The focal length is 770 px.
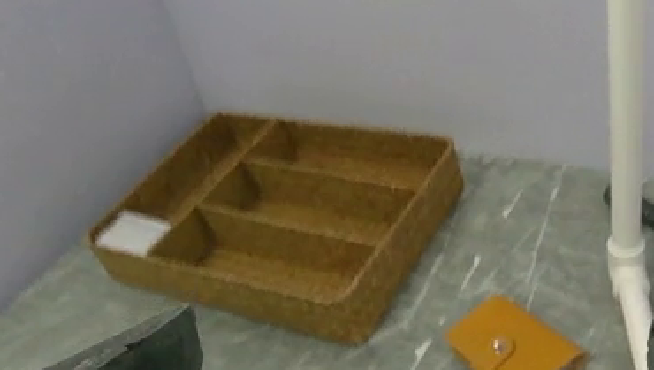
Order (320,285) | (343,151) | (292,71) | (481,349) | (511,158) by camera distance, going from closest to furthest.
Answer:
(481,349)
(320,285)
(511,158)
(343,151)
(292,71)

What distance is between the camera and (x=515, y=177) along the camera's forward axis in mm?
841

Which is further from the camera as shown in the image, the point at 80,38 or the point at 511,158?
the point at 80,38

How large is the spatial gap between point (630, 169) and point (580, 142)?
0.739 ft

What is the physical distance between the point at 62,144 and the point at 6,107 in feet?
0.277

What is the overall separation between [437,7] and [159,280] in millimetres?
413

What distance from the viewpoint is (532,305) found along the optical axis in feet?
2.282

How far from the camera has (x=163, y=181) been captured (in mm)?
971

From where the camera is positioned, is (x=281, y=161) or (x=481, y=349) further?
(x=281, y=161)

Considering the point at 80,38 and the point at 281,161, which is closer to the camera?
the point at 281,161

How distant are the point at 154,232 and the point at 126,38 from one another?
31.4 centimetres

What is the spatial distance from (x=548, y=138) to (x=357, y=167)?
0.753ft

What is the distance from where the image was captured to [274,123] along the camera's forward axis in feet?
3.167

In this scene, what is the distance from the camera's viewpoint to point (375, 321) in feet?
2.408

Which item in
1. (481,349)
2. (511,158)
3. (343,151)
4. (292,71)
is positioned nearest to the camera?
(481,349)

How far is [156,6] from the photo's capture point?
1087mm

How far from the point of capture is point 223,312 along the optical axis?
32.24 inches

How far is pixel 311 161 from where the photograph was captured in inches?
38.04

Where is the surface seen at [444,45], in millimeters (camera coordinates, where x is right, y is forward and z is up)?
(130, 839, 152)

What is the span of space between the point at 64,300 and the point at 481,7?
56.6 centimetres

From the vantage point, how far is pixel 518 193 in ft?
2.698

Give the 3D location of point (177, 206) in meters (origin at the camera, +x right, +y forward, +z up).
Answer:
(-0.177, 0.976, -0.027)

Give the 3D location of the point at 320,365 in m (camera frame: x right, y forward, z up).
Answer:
(-0.004, 0.721, -0.169)
